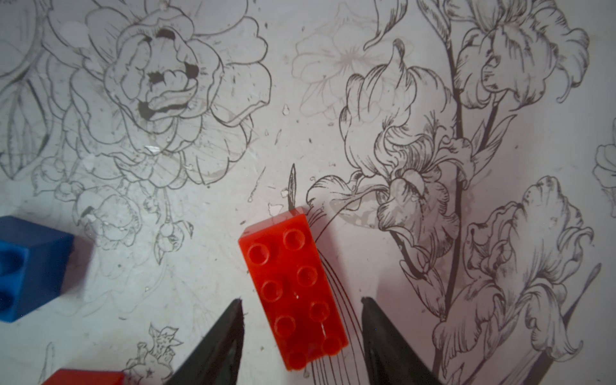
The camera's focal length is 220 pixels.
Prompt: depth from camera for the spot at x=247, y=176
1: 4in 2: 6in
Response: 1

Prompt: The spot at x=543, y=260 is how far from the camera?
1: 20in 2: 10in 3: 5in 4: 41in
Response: 3

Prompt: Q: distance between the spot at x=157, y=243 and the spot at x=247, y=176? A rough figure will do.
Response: 2in

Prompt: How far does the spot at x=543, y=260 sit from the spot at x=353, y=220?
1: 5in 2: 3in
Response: 1

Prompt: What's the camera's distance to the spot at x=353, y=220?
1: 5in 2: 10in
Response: 1

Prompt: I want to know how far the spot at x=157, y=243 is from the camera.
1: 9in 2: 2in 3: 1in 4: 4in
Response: 4

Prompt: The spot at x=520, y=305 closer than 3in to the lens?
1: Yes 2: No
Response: 2

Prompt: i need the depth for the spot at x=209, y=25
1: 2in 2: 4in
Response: 2

